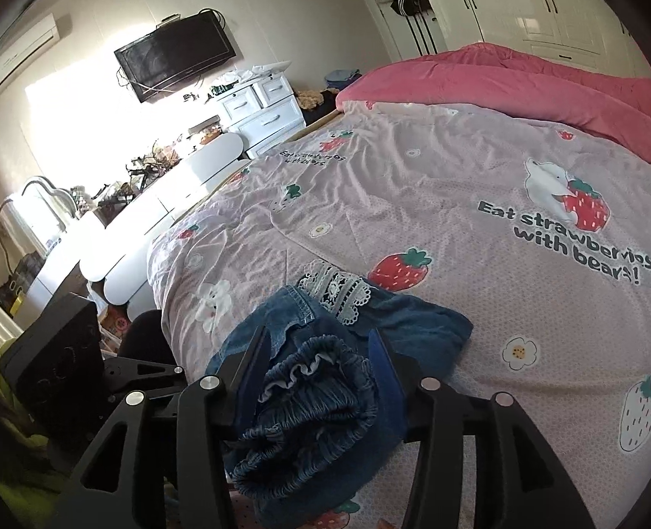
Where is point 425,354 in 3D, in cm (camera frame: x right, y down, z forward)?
(7.1, 6.4, 16.8)

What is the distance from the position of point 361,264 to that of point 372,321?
108mm

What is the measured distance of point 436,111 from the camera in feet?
1.75

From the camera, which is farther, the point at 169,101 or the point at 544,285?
the point at 169,101

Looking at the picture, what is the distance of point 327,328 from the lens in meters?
0.19

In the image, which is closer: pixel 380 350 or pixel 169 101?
pixel 380 350

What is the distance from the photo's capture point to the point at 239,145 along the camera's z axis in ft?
4.60

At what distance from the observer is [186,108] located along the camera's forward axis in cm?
133.6

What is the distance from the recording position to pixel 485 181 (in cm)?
31.5

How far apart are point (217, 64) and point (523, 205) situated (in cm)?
197.0

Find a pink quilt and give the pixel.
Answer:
(535, 87)

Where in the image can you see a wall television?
(176, 53)

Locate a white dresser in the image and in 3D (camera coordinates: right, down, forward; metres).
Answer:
[263, 108], at (-0.398, -1.017, 1.448)

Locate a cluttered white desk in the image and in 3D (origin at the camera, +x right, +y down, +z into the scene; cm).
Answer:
(126,213), at (-103.9, -27.1, 105.8)

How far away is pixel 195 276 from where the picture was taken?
425mm

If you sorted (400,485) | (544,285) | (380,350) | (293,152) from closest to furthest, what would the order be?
1. (380,350)
2. (400,485)
3. (544,285)
4. (293,152)

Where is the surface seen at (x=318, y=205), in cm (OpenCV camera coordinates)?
(-1.2, -9.9, 43.5)

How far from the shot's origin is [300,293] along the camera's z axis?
0.23 metres

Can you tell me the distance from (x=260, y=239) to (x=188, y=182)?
3.738ft

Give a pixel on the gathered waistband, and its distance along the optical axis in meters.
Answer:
(314,397), 0.132 meters

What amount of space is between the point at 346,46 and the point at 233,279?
115.14 inches

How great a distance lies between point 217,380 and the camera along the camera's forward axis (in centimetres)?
7.3
